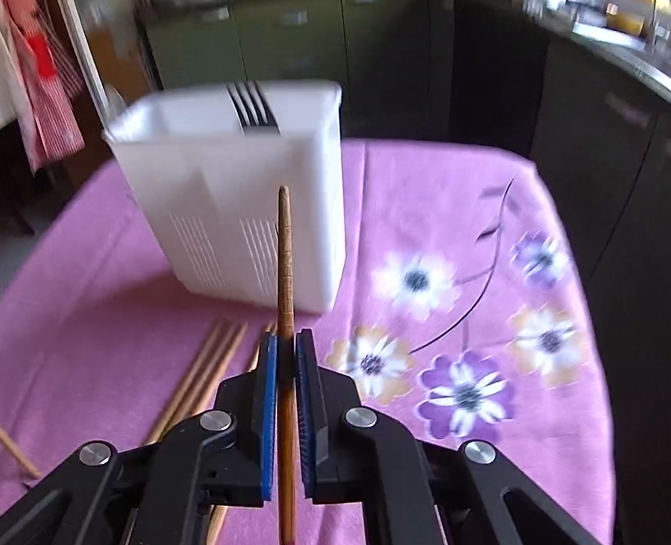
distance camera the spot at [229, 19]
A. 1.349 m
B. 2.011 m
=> A.
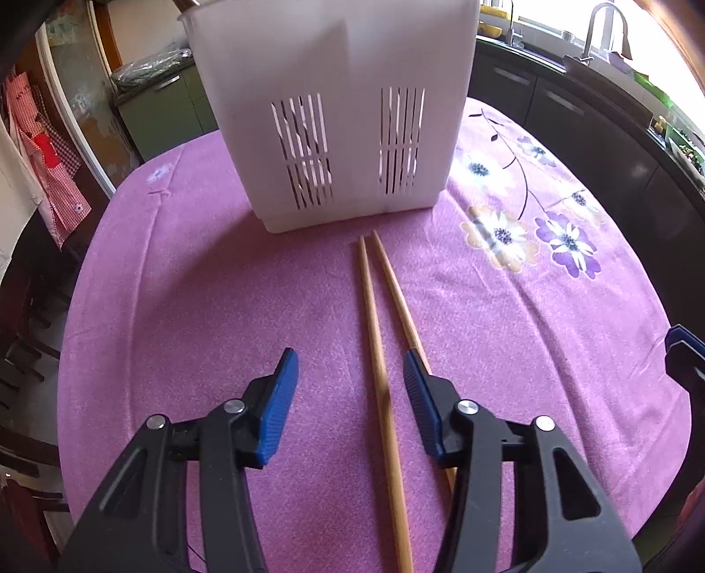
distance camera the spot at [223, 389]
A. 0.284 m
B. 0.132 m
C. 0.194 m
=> B.
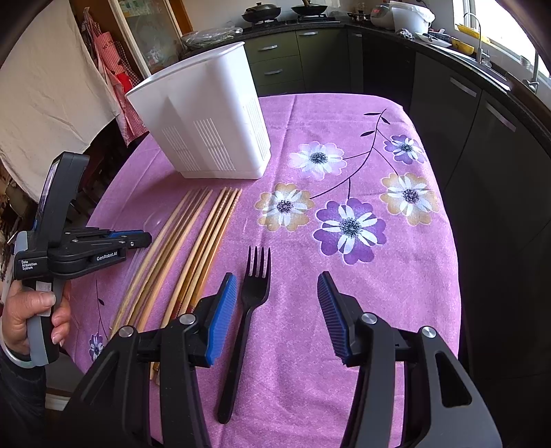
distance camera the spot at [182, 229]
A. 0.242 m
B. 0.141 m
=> A.
